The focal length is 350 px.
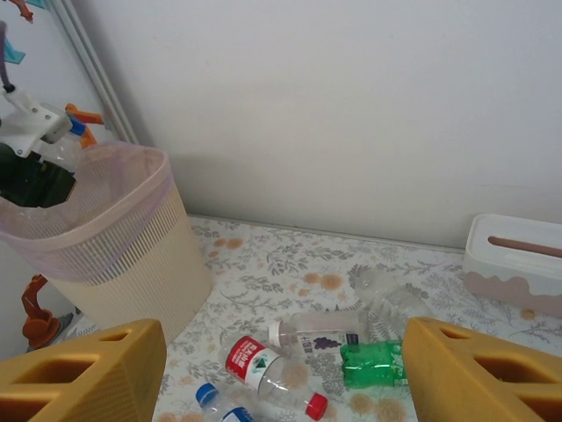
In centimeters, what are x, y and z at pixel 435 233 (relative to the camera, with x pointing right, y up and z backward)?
(32.4, -4.9, -72.6)

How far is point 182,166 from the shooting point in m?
0.946

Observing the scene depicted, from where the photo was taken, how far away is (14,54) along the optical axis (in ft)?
2.107

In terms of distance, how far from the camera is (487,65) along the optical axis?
0.507 meters

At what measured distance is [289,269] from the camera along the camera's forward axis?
0.722 meters

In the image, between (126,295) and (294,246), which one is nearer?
(126,295)

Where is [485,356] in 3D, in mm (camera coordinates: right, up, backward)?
(42, -30, -70)

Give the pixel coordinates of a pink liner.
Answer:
(105, 211)

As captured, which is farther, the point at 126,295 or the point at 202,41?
the point at 202,41

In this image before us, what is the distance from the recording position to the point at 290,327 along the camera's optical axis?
1.796 ft

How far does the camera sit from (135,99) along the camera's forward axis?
86.0 centimetres

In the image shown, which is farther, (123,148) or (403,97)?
(123,148)

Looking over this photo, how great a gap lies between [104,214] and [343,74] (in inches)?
17.52

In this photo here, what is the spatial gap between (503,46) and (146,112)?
765 millimetres

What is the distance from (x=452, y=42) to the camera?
1.665ft

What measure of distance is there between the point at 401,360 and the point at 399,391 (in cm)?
6.1

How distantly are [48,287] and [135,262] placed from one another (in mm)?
370

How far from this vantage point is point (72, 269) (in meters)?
0.474
